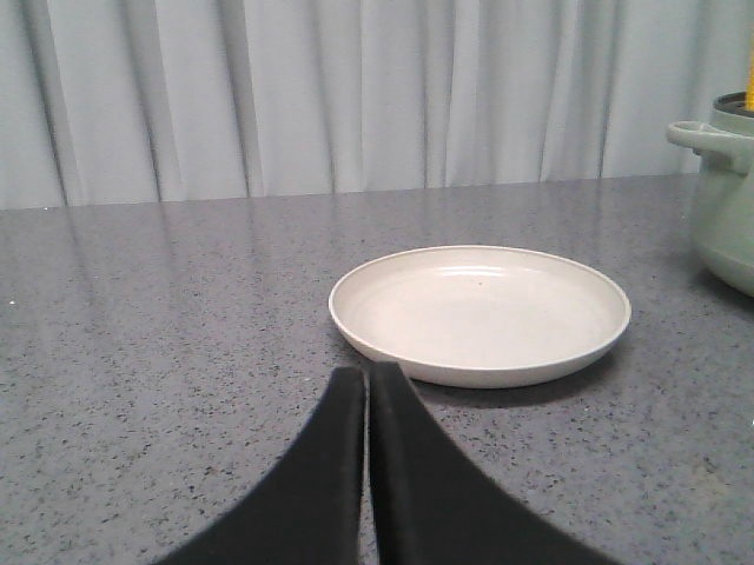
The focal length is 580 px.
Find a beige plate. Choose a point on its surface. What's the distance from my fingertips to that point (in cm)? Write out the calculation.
Where the fingertips would meet: pixel (363, 404), depth ≈ 12.0 cm
Beige plate: pixel (475, 317), depth ≈ 41.4 cm
Forward = object depth - fingertip depth = 41.4 - 12.0 = 29.4 cm
Right of the fingertips ≈ 8.0 cm
Down from the fingertips ≈ 1.1 cm
Straight-line distance = √(forward² + right² + down²) = √(29.4² + 8.0² + 1.1²) = 30.5 cm
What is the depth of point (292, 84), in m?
0.766
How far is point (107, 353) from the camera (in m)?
0.410
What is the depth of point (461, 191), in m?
0.796
